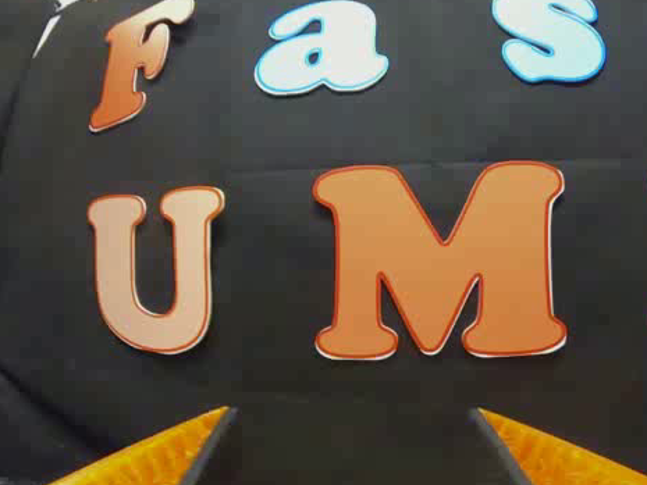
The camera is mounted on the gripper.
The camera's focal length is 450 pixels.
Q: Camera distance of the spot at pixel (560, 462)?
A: Estimated at 95 mm.
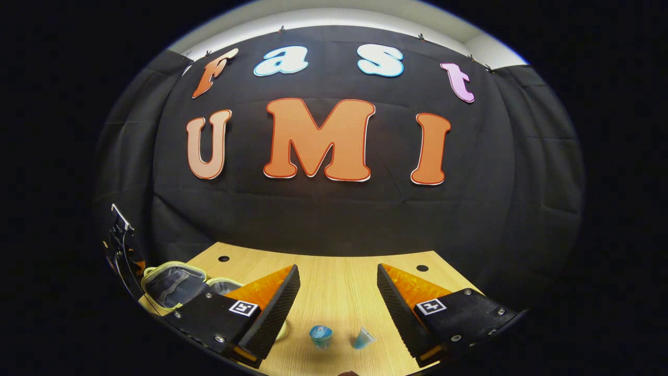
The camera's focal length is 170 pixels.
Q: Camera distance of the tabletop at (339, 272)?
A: Estimated at 581 mm.
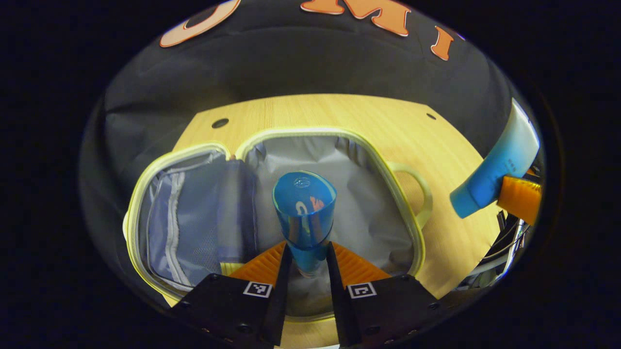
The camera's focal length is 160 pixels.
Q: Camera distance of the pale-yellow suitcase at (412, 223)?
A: Estimated at 161 mm.
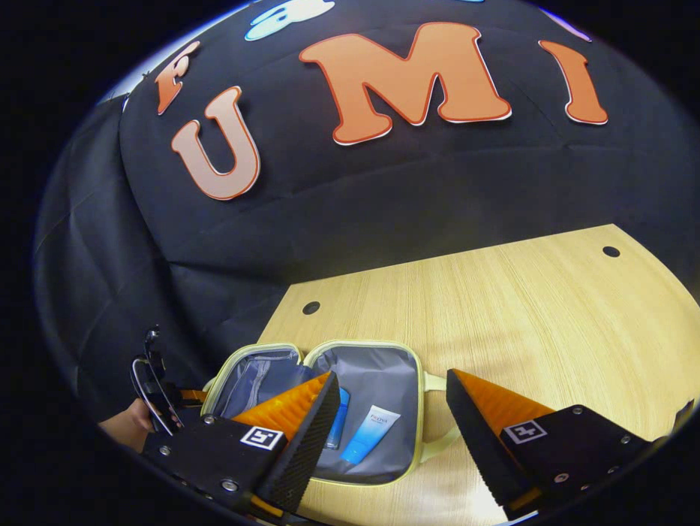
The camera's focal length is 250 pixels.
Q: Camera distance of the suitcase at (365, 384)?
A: Estimated at 373 mm.
